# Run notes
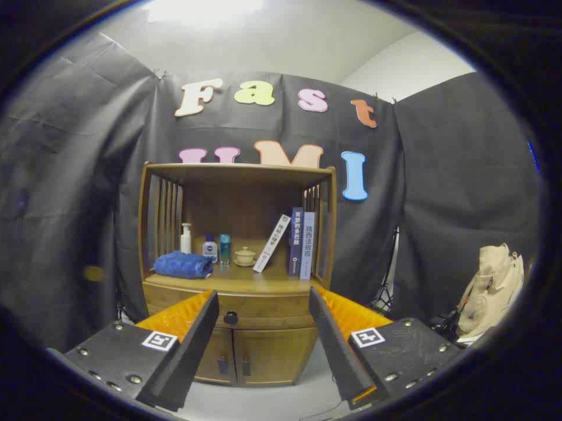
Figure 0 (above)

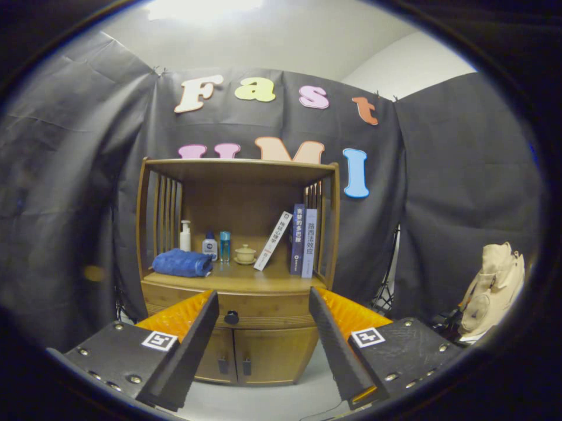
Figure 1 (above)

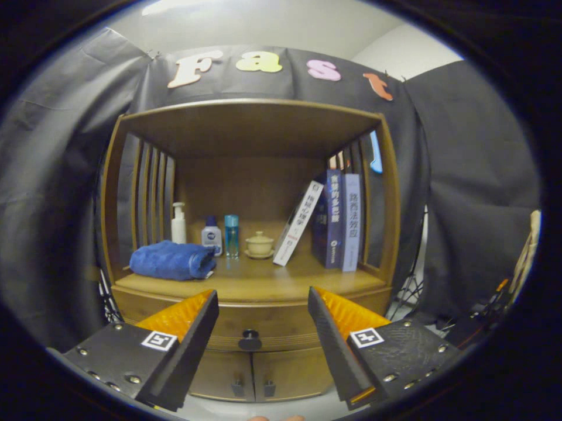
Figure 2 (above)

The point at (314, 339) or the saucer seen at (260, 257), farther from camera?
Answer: saucer seen at (260, 257)
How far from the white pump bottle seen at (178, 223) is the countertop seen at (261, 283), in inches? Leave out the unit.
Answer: 13.1
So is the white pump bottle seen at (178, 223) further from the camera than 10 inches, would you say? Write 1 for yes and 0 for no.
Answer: 1
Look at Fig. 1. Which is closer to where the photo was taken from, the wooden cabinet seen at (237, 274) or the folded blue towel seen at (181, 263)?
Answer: folded blue towel
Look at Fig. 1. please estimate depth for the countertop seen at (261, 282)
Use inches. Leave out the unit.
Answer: 21.1
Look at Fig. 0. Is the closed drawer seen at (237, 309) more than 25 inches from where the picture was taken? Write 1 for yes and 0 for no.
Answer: 0
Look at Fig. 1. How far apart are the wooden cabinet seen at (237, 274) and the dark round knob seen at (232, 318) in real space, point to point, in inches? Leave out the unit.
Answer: 7.6
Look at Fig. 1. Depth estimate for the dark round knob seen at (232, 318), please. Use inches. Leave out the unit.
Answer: 16.2
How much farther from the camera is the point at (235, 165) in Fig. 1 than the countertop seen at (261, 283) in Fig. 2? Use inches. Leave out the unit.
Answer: 6.3
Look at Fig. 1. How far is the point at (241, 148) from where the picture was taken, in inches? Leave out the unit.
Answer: 34.3
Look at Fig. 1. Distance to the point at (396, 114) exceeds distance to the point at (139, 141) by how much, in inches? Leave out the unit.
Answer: 13.3
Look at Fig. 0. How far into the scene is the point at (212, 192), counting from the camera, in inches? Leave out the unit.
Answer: 32.4
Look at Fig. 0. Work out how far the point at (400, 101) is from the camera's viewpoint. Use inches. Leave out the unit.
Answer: 39.3
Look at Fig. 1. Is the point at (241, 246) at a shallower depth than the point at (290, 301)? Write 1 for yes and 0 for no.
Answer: 0
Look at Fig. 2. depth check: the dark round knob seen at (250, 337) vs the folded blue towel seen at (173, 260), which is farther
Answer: folded blue towel
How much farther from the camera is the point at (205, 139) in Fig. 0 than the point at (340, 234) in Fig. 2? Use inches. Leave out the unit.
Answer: 16.8
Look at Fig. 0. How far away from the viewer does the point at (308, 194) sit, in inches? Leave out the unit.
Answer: 30.7
